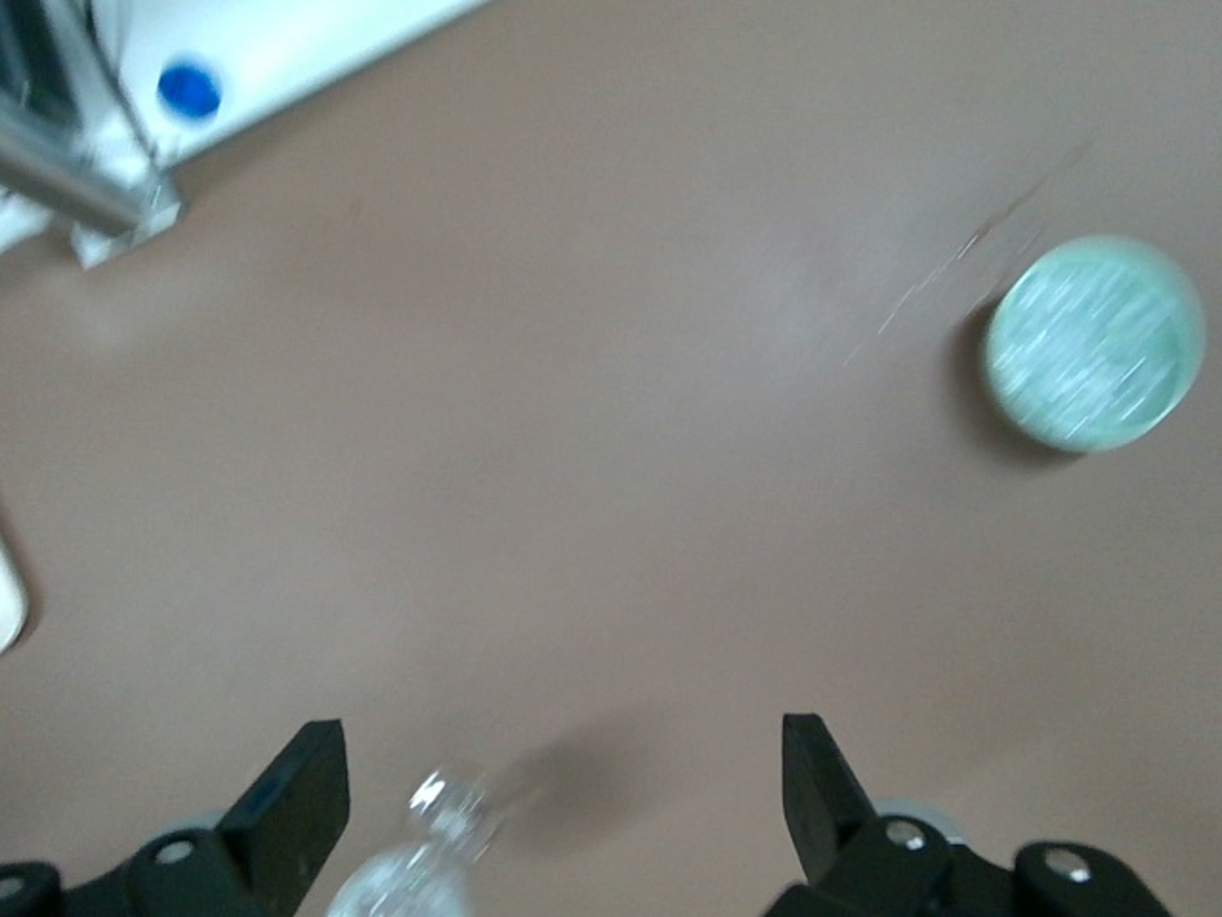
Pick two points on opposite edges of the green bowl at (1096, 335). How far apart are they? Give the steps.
True span ~ 13.4 cm
Edges: (1024, 273), (1166, 415)
Span in pixels = sqrt((1166 - 1024)**2 + (415 - 273)**2) = 201 px
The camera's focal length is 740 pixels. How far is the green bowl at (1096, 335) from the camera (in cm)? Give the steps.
Distance from the camera = focal length * true span / span in pixels = 740 * 13.4 / 201 = 49.3 cm
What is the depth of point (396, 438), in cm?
55.4
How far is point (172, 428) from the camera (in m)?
0.557
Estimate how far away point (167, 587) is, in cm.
55.5
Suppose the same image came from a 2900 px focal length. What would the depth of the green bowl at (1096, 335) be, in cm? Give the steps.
Distance from the camera = focal length * true span / span in pixels = 2900 * 13.4 / 201 = 193.3 cm
